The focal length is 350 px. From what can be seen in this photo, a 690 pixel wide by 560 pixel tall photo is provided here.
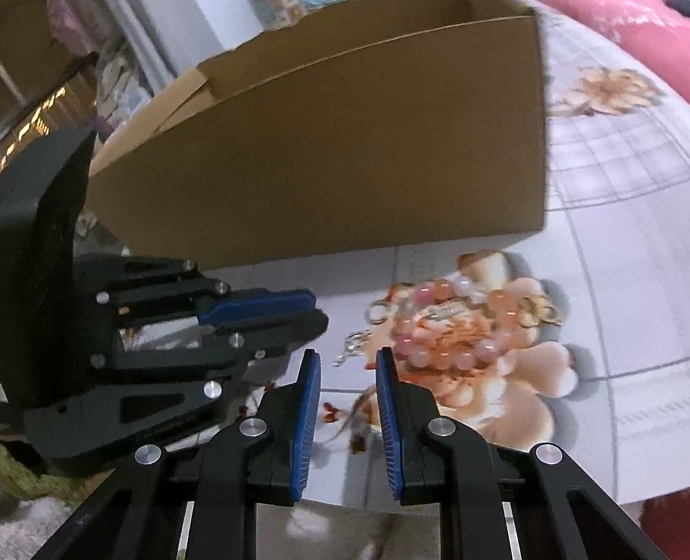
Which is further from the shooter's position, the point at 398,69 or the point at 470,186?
the point at 470,186

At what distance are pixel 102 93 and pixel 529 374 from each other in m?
2.279

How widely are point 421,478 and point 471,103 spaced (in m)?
0.127

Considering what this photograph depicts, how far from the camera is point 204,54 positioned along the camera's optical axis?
1.442m

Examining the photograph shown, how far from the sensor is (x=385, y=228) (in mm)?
196

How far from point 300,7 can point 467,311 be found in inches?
82.72

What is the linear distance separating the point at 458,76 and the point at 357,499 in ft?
0.586

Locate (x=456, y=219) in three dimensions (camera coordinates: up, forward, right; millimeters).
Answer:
(32, 180, 60)

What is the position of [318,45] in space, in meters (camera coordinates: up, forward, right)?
(0.224, 0.280, -0.026)

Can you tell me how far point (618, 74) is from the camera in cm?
21.3

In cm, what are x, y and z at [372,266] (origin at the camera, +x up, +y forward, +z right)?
(0.8, 20.8, 1.6)

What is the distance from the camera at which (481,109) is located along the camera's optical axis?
0.119m

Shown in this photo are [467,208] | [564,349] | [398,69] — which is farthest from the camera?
[467,208]

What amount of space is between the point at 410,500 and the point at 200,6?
196.4 cm

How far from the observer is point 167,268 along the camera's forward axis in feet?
0.559

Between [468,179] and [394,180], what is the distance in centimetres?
3.6

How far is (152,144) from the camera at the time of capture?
152mm

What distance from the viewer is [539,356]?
140 millimetres

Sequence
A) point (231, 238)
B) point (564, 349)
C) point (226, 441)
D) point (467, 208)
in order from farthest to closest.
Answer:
point (231, 238), point (467, 208), point (564, 349), point (226, 441)

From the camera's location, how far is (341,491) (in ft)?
0.455

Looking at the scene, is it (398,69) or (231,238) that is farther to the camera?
(231,238)

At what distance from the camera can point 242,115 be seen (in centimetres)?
13.5
